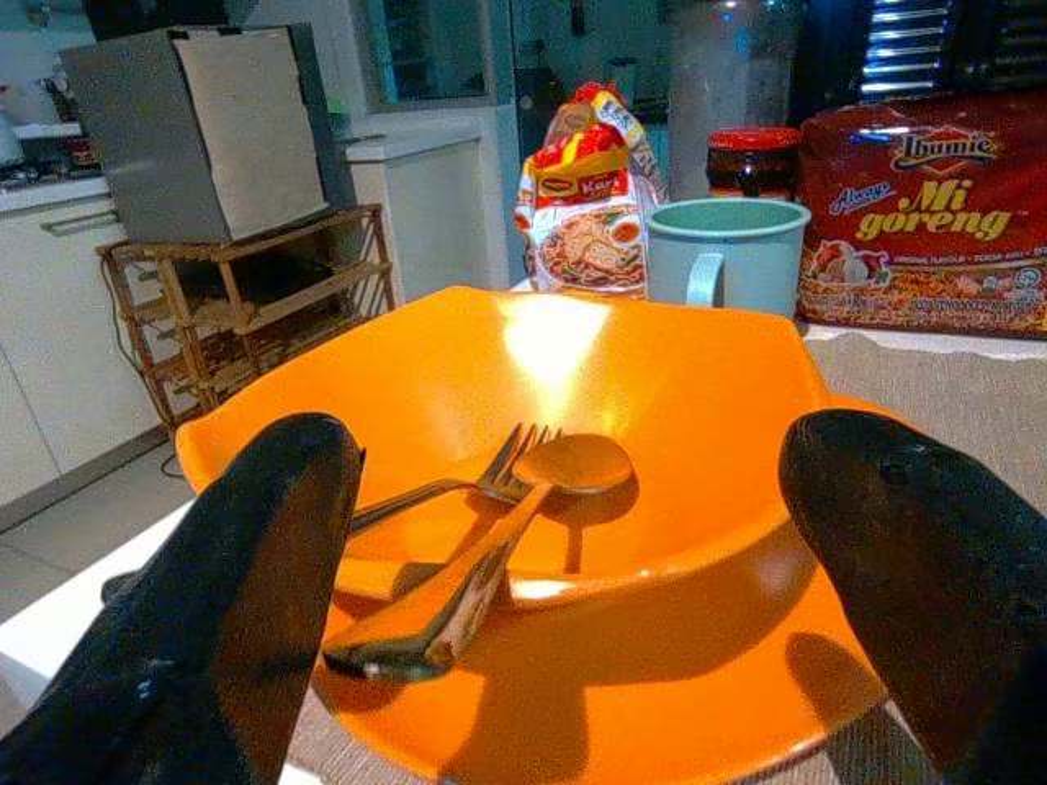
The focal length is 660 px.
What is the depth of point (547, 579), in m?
0.13
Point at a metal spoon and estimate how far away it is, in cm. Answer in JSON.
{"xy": [413, 641], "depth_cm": 8.8}
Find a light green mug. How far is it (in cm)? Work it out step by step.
Position in the image: (717, 252)
Endpoints: (649, 243), (798, 260)
Size in pixels = √((798 - 649)² + (260 - 243)²) = 150 px
True size ≈ 7.1 cm
Distance from the camera = focal length × true size / size in pixels = 660 × 7.1 / 150 = 31.2 cm
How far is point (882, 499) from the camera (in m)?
0.08
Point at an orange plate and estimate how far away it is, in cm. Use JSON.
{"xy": [431, 412], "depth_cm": 26.5}
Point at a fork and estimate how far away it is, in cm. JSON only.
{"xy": [496, 483], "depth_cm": 24.4}
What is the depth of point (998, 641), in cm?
6.1
